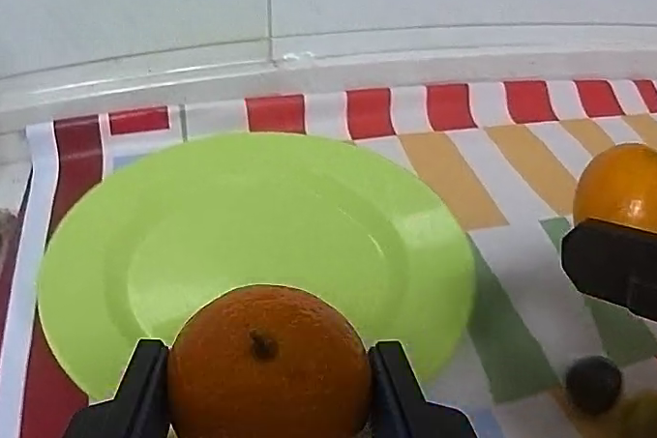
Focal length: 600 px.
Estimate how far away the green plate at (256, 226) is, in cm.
30.9
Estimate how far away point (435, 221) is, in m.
0.314
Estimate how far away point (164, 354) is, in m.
0.113
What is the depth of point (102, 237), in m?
0.315
